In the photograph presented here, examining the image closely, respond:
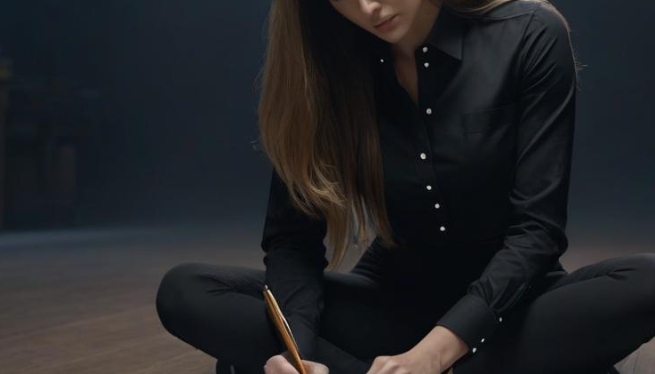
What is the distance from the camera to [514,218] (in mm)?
1583

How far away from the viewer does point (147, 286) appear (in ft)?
11.1

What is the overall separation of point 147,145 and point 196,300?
668cm

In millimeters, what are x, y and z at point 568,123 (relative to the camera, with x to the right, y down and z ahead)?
(336, -88, 1605)

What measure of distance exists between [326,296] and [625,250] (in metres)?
2.84

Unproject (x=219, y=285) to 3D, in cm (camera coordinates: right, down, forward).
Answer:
(-16, 14, 173)

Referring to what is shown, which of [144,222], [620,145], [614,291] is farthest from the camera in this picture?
[620,145]

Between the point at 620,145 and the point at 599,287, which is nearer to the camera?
the point at 599,287

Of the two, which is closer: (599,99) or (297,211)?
(297,211)

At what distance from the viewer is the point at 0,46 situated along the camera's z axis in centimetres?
789

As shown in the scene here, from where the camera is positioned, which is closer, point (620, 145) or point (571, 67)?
point (571, 67)

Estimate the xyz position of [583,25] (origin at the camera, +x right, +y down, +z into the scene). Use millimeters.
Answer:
(1736, -1098, 7778)

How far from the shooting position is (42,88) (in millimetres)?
5980

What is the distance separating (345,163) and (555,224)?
1.09ft

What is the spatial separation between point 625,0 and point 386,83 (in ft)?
20.8

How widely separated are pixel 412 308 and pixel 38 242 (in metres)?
3.49

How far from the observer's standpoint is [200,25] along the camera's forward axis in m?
8.28

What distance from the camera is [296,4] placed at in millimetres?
1628

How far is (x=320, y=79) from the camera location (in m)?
1.68

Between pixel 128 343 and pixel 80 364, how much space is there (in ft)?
0.85

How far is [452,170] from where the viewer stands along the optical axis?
64.7 inches

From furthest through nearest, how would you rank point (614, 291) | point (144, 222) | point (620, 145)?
point (620, 145), point (144, 222), point (614, 291)

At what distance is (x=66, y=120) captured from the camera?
20.3 feet
